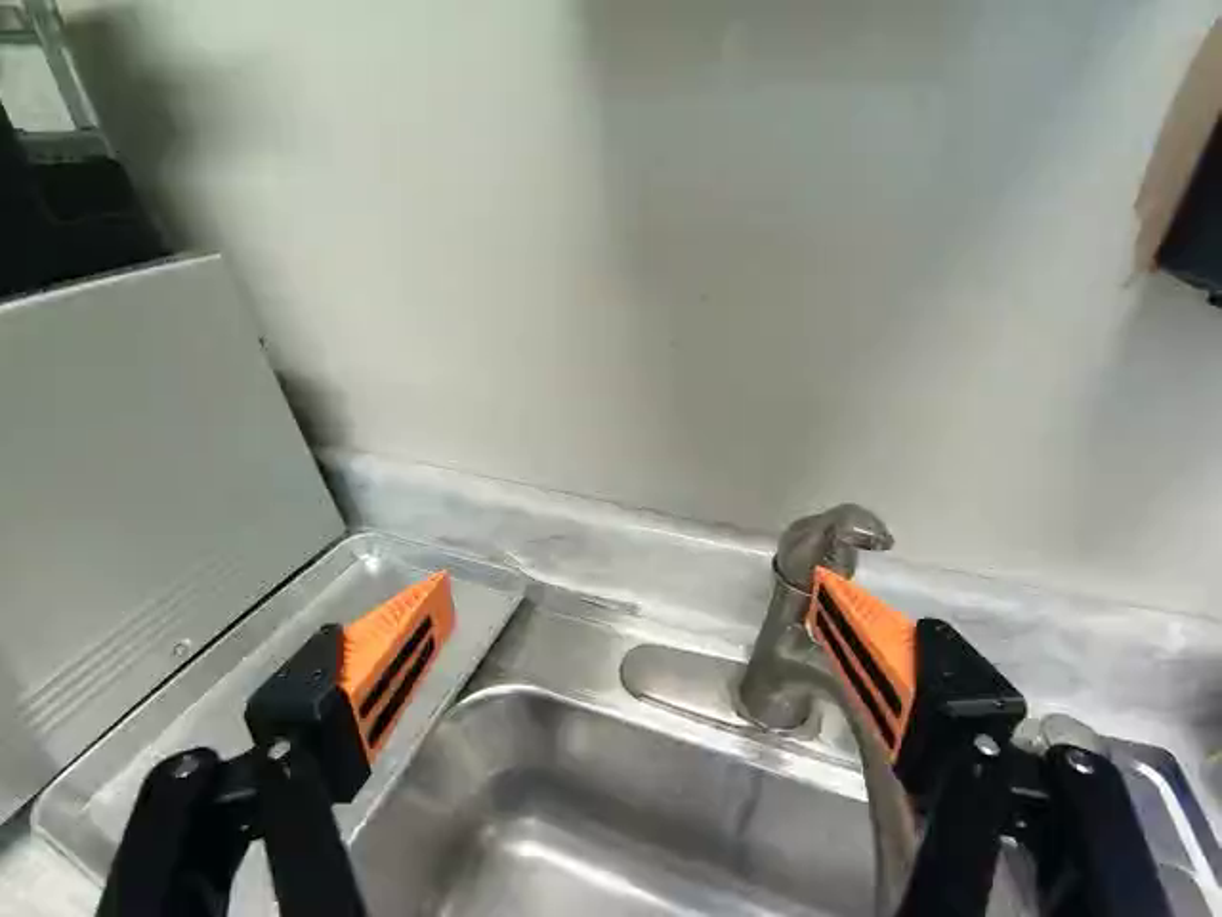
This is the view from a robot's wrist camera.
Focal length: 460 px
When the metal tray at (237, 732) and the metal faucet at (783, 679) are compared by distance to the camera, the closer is the metal faucet.
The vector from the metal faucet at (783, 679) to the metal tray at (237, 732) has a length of 43.3 cm.
